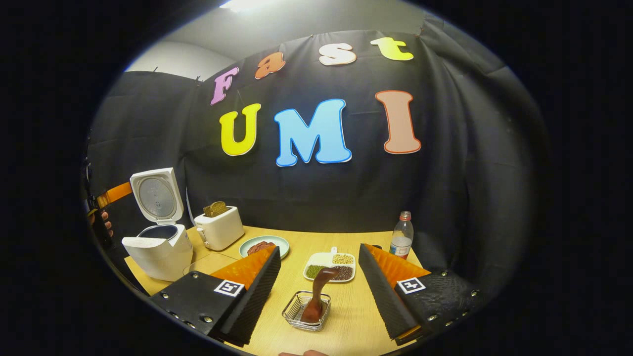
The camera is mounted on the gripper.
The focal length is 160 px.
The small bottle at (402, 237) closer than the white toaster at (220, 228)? yes
